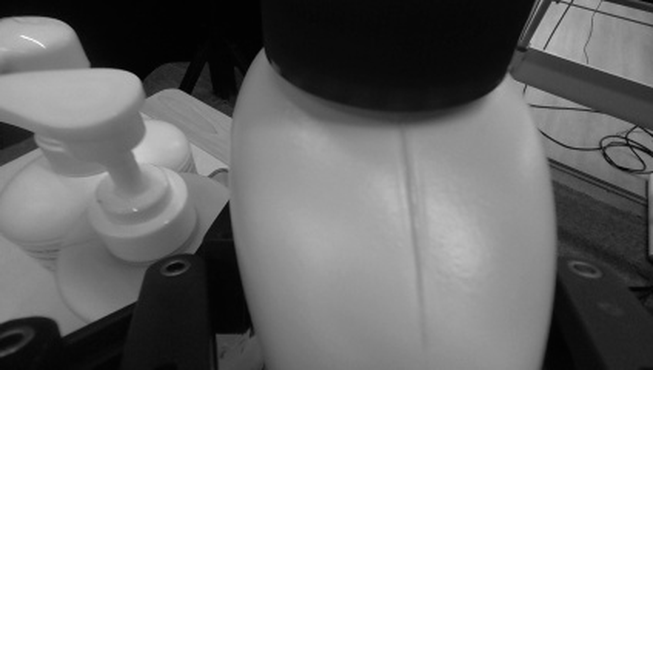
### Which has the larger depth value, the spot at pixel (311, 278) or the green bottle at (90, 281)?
green bottle at (90, 281)

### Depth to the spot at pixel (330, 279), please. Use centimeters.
6.1

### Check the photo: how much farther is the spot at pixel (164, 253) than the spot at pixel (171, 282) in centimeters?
5.9

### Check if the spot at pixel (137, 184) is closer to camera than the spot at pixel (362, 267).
No

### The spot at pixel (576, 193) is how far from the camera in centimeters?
136.4

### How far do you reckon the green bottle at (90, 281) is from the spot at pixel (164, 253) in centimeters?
3.0

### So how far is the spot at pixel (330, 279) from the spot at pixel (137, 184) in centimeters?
8.9

